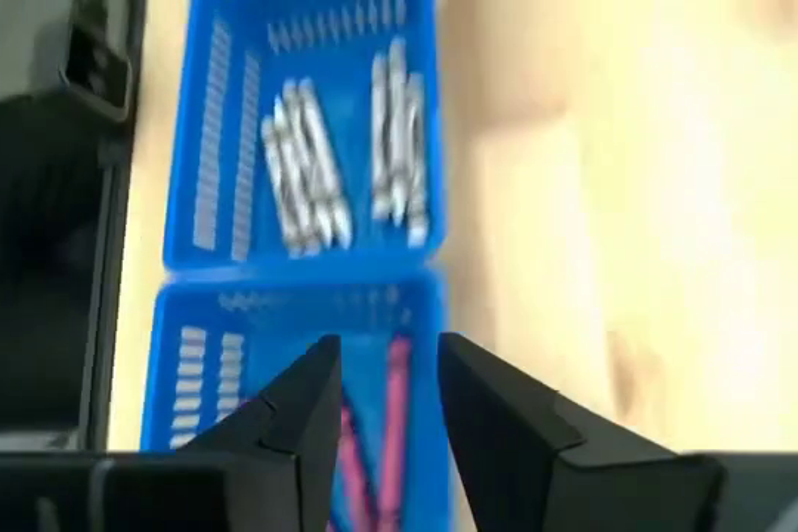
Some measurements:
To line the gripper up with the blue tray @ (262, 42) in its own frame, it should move 0.058m left and 0.080m up.
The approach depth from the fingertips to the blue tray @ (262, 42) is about 0.188m.
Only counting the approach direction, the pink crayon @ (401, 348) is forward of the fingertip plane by 0.082m.
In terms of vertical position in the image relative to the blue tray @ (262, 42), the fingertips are further down.
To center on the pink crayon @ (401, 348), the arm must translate right.
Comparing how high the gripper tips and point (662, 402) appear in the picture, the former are higher.
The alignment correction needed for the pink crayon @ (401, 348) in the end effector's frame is 0.011m right and 0.047m down.
